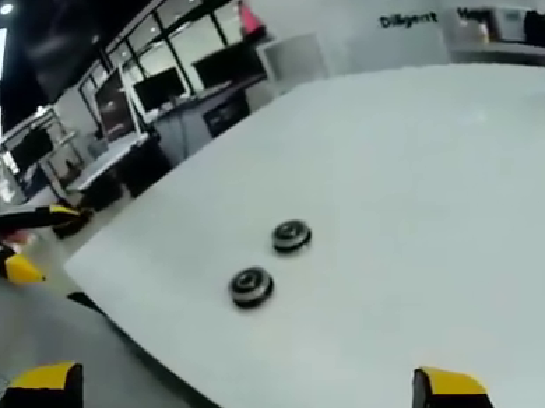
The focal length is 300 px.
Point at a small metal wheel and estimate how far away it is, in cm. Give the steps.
Pixel: (252, 287)
Edge pixels: (235, 303), (266, 271)
Span in the image = √((266 − 235)² + (303 − 271)²) = 45 px
Physical span ≈ 4.2 cm
Distance = focal length × physical span ÷ span in the image = 300 × 4.2 ÷ 45 = 28.0 cm
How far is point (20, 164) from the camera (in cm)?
267.8
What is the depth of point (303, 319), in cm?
24.3
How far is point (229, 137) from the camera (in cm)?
83.7
